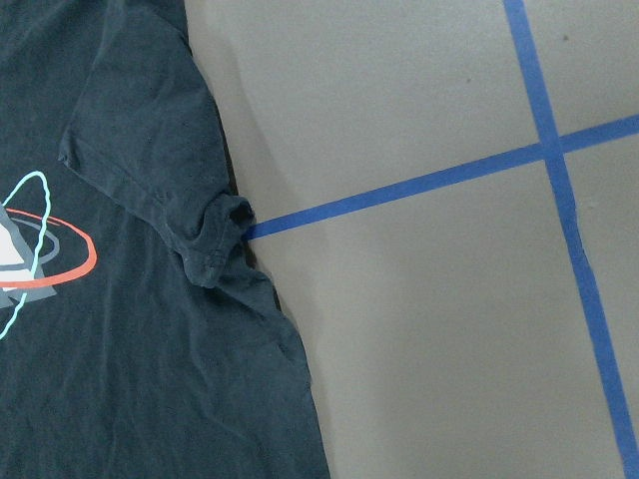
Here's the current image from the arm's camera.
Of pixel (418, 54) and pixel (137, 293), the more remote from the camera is pixel (137, 293).
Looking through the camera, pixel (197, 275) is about 29.6 cm away.
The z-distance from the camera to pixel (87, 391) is 37.5 cm.
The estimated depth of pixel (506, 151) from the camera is 27.0 cm.
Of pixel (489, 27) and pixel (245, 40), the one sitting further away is pixel (245, 40).
